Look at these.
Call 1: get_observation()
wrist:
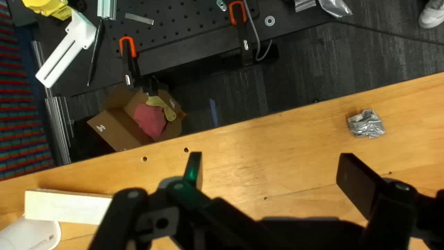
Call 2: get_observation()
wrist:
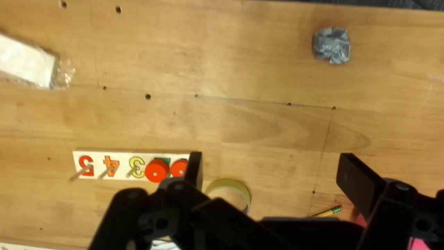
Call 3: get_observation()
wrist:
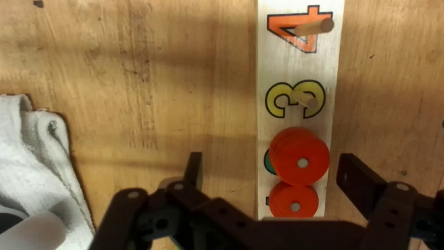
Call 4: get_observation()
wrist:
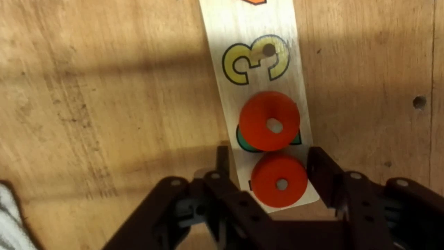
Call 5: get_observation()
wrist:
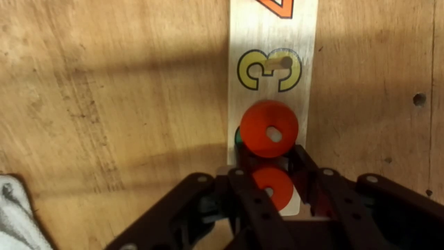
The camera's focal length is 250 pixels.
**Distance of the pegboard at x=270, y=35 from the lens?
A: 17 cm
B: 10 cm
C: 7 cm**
A

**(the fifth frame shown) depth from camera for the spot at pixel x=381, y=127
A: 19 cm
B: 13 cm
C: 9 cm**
A

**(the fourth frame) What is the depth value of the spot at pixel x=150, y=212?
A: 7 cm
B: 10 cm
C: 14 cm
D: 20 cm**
B

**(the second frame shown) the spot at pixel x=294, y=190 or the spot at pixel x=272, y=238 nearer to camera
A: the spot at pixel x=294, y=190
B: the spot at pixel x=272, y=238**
B

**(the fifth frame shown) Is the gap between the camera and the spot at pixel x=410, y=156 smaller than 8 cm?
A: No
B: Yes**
A

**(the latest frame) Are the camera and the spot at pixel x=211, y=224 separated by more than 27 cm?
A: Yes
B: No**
B

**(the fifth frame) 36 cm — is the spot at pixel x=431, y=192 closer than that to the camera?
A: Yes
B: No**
A

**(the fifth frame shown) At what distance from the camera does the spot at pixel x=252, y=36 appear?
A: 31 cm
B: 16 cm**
B

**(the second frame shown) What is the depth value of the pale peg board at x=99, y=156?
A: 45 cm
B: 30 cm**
A

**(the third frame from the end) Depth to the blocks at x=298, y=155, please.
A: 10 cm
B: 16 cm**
B

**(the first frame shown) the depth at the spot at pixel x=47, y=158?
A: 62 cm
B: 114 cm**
B

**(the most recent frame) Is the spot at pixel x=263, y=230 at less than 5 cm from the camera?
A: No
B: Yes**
A

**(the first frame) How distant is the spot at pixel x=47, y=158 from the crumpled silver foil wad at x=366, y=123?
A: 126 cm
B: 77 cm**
A

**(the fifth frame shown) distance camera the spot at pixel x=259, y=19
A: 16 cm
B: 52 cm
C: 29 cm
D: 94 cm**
A

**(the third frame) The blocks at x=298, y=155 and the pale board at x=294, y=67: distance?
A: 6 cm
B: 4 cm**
A

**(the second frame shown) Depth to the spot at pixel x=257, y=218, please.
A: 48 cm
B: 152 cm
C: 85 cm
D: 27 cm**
A

